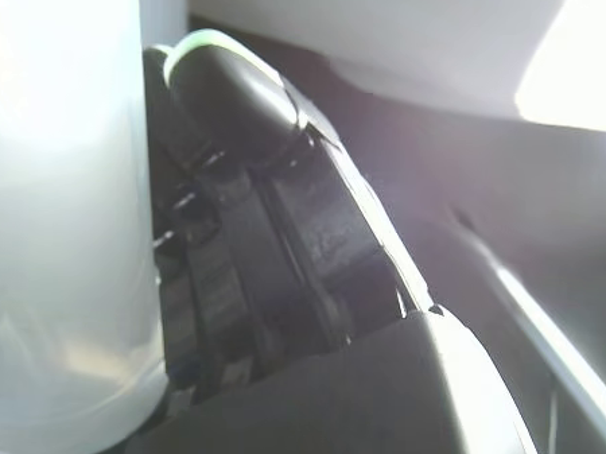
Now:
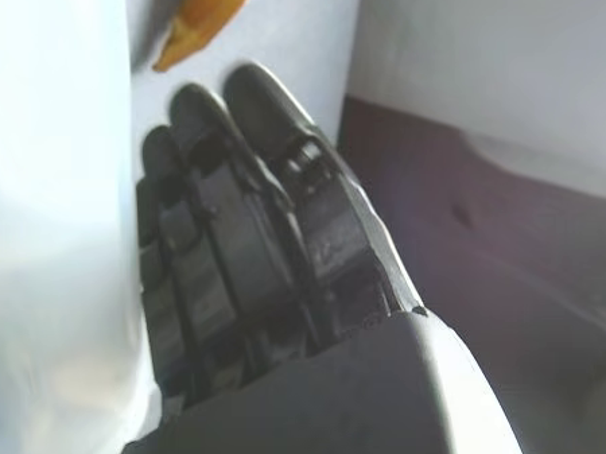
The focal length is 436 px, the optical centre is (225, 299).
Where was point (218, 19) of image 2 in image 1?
out of view
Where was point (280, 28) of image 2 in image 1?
out of view
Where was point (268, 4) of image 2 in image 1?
out of view
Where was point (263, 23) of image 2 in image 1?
out of view
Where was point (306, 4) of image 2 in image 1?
out of view
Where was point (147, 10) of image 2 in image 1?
out of view
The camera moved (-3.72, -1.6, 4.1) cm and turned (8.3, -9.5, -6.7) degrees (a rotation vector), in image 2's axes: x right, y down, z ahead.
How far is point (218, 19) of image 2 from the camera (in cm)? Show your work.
Match in image 1: out of view, so can't triangulate
Depth ≈ 18.2 cm
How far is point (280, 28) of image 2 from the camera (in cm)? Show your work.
Match in image 1: out of view, so can't triangulate
Depth ≈ 26.6 cm
